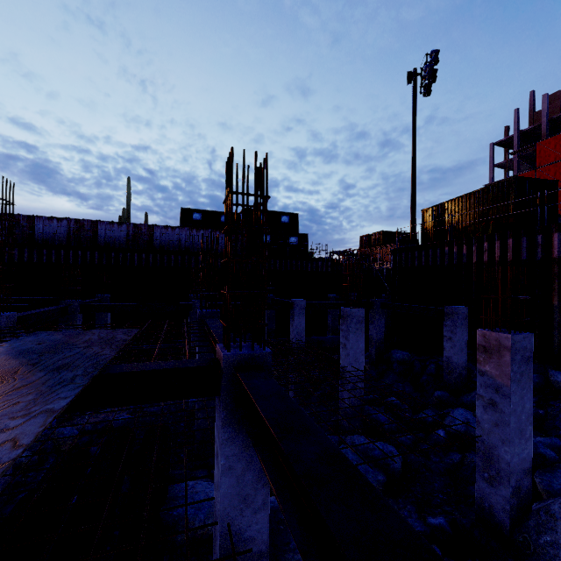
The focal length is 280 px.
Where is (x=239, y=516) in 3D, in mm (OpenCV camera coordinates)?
(-484, 2803, 3328)

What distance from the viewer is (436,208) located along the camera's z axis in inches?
674

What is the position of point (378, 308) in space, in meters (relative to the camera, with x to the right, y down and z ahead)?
(5.59, 1.63, 16.05)

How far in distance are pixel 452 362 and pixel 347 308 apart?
5475mm

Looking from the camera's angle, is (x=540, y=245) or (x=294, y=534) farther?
(x=540, y=245)

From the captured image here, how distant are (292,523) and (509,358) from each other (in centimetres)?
520

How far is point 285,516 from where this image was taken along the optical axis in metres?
1.62

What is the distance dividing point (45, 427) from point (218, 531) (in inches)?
104

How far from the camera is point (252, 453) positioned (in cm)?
338

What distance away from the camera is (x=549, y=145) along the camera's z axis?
41.5 m

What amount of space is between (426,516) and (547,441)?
4700 millimetres

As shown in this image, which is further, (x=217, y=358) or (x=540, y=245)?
(x=540, y=245)

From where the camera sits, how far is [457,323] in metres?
11.3

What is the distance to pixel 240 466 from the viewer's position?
3.33 meters

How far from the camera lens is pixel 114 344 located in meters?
4.18

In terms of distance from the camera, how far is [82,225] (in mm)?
21641

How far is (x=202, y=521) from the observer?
4574 millimetres

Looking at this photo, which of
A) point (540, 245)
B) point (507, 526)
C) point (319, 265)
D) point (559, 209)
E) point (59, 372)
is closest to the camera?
point (59, 372)

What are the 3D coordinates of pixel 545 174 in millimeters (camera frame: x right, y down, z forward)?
(39526, -15745, 41812)

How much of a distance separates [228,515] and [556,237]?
1352 cm

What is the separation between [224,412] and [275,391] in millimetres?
1071

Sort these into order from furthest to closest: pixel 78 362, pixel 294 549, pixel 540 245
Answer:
pixel 540 245 → pixel 294 549 → pixel 78 362

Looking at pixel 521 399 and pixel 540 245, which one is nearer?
pixel 521 399
